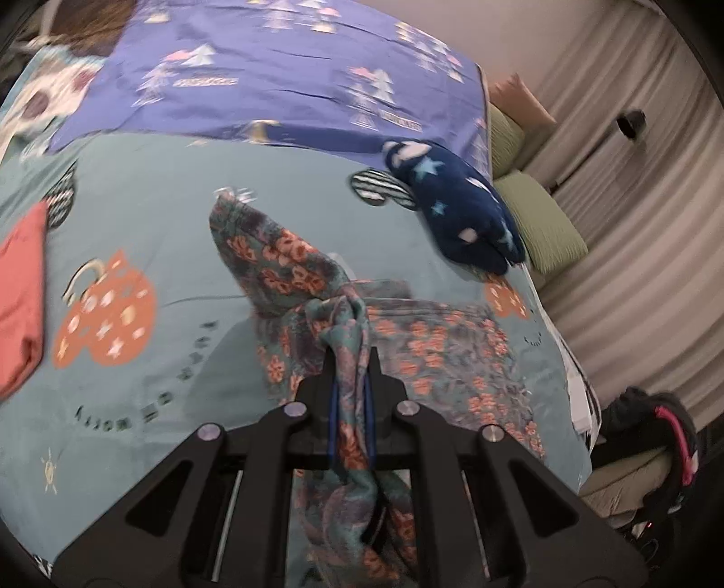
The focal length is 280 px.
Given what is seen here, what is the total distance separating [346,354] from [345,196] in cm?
33.6

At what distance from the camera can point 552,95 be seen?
101.0cm

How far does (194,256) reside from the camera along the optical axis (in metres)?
0.24

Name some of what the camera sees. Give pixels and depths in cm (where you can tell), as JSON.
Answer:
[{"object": "purple duvet", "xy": [280, 76], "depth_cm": 58.3}, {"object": "navy star-print plush", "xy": [456, 202], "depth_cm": 39.1}, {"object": "teal floral garment", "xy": [288, 267], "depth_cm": 14.0}, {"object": "teal bedspread", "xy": [181, 190], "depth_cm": 28.5}, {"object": "folded coral-red garment", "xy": [20, 299]}, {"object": "dark bag", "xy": [651, 434]}]

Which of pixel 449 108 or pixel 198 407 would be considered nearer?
pixel 198 407

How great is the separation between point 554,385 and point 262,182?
1.889 ft

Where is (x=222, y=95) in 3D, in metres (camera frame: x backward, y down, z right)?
(-0.498, -0.452, -0.304)

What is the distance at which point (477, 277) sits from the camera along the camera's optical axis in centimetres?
42.6

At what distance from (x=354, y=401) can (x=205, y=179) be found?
1.102 feet

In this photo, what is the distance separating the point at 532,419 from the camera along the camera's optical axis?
282mm

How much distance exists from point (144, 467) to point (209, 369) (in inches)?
3.81

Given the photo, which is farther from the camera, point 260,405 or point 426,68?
point 426,68

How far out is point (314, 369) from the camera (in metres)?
0.12

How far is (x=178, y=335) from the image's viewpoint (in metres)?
0.19

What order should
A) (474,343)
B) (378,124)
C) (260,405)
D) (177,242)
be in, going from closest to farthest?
(260,405) → (177,242) → (474,343) → (378,124)

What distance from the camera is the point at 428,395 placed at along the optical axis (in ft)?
0.80

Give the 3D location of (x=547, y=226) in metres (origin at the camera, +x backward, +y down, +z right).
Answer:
(-0.984, -0.261, 0.868)

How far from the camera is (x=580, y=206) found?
98.5cm
